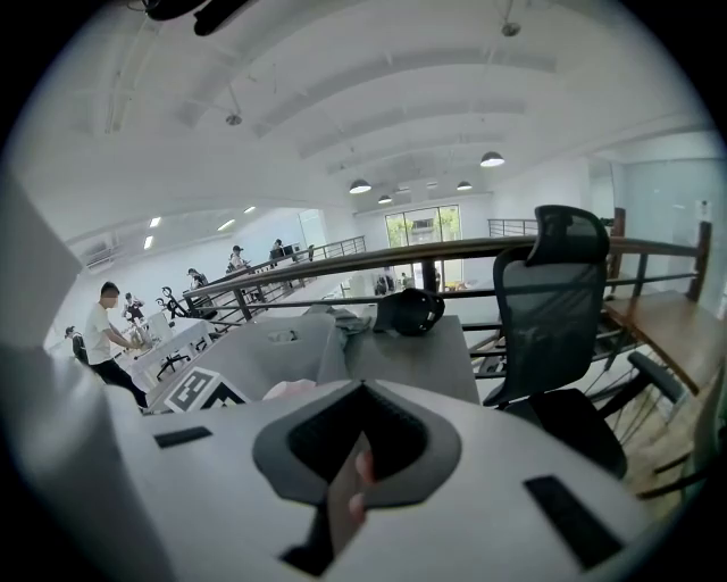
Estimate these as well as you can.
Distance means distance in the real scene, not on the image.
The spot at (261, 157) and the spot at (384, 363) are 4.198 meters apart.
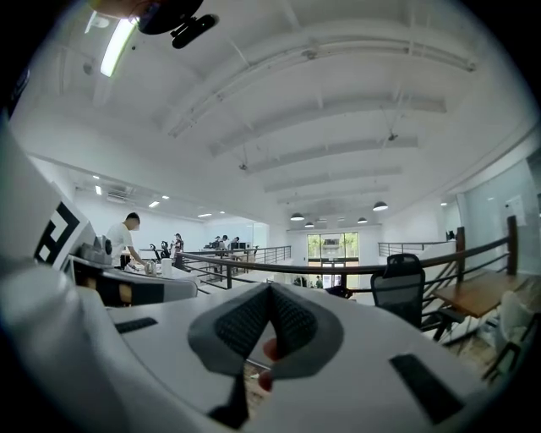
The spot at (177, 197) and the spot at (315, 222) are 6.634 meters apart.
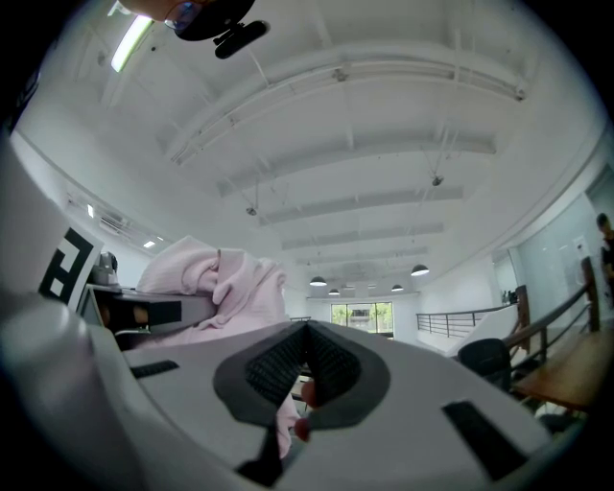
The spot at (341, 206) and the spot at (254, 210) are 1.995 meters apart.
